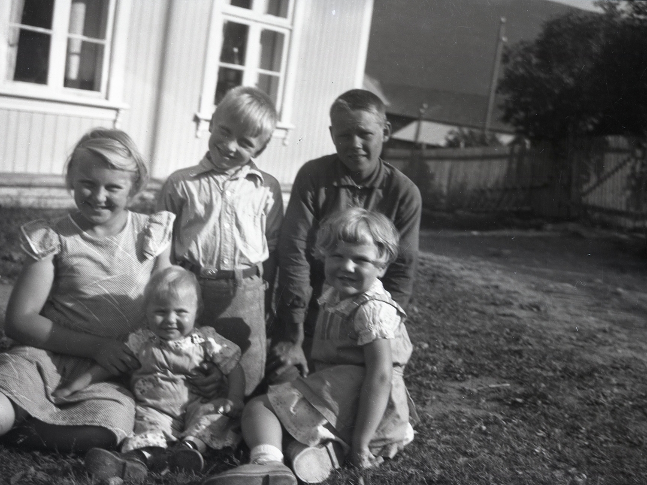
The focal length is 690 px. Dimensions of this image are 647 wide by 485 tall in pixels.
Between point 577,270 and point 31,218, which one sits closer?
point 31,218

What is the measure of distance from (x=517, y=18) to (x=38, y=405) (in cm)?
1145

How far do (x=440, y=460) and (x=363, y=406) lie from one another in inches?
18.2

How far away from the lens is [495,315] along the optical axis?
5.34m

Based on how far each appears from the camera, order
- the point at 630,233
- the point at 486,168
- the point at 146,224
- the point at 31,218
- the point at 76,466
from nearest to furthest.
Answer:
1. the point at 76,466
2. the point at 146,224
3. the point at 31,218
4. the point at 630,233
5. the point at 486,168

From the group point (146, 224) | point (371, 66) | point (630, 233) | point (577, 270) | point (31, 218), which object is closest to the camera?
point (146, 224)

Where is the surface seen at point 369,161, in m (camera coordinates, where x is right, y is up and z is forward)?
(0.21, 0.36, 3.08)

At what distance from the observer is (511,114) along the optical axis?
1270 centimetres

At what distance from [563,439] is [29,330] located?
7.47 feet

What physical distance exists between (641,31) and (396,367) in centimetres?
638

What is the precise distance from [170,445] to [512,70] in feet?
35.6

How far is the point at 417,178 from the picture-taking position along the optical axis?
15.5 metres

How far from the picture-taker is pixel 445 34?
6526 millimetres

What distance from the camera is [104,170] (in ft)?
8.48

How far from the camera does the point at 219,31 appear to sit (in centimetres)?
696

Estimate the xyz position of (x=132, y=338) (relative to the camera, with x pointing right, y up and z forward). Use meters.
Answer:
(-0.74, -0.37, 2.67)

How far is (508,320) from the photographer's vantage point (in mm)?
5263

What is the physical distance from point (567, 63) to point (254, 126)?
844 cm

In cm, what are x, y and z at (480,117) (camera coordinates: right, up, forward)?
(626, 497, 2733)

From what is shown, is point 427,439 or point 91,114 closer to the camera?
point 427,439

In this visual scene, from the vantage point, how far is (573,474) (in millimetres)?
2709

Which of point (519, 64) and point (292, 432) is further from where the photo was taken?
point (519, 64)

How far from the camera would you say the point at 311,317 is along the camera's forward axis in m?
3.24
